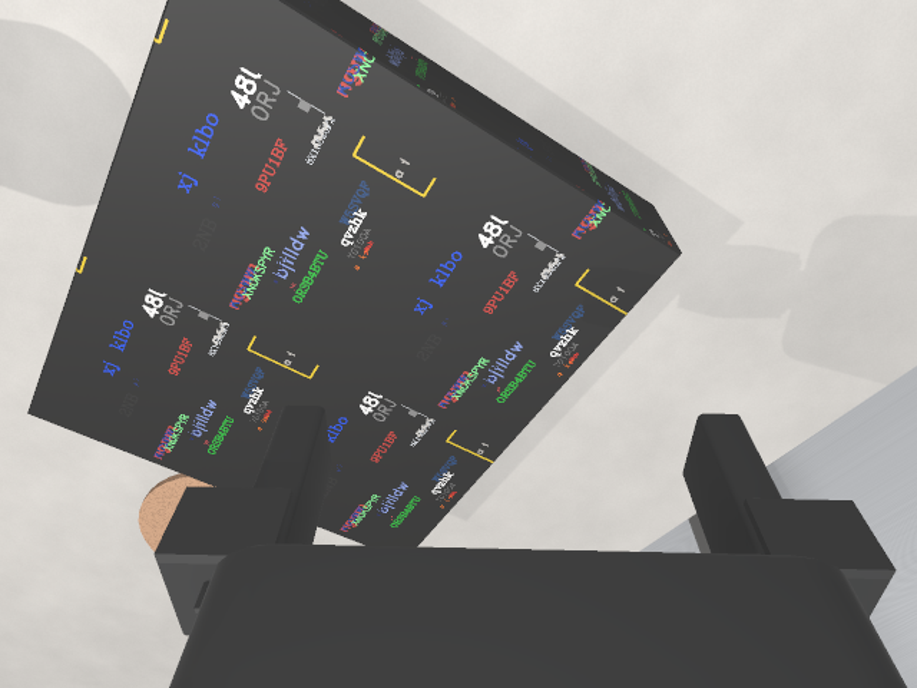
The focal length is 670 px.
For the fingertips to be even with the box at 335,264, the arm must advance 99 mm.
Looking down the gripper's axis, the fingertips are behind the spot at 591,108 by 144 mm.
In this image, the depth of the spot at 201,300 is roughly 246 mm.
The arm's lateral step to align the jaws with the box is 56 mm to the left.
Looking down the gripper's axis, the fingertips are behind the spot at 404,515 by 101 mm.
